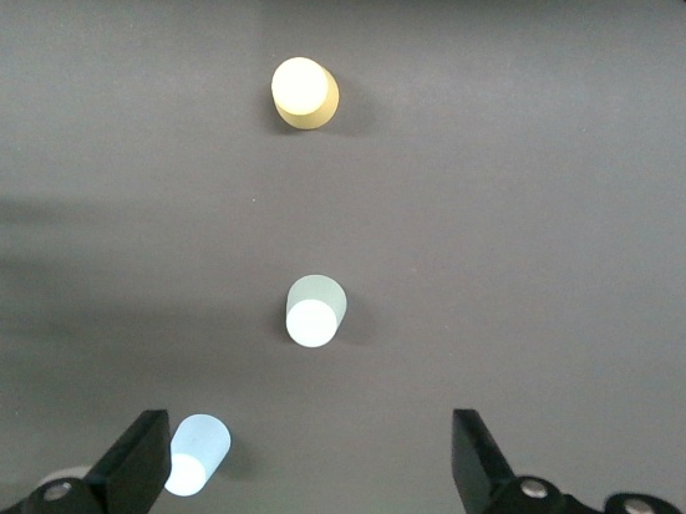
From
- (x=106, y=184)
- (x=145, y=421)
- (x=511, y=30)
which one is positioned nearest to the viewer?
(x=145, y=421)

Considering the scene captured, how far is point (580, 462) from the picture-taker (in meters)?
0.655

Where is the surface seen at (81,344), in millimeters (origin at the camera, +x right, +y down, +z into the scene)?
(-350, 117, 633)

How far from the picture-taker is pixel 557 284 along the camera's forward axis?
0.608 meters

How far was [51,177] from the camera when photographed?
0.592 meters

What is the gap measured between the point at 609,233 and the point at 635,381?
0.664 feet

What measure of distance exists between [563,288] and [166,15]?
58.3 cm

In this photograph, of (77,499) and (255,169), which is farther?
(255,169)

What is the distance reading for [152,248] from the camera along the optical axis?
1.990 ft

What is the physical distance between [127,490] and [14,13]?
64.9 cm

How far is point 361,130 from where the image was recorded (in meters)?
0.576

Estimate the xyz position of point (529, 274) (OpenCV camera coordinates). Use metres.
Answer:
(0.233, 0.022, 0.606)

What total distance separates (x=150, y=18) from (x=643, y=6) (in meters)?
0.565

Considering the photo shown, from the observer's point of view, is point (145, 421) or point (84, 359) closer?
point (145, 421)

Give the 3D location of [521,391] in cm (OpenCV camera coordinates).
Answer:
(23.4, 17.7, 63.6)

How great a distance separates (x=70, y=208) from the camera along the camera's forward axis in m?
0.599

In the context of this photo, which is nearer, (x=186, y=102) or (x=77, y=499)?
(x=77, y=499)

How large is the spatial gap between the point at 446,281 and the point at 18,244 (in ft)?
1.810

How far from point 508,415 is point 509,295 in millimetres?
165

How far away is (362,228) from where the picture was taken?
598 millimetres

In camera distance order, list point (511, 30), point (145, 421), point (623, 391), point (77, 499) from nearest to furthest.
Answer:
point (77, 499) → point (145, 421) → point (511, 30) → point (623, 391)

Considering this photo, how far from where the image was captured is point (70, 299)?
0.622 meters

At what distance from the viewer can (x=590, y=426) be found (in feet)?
2.114
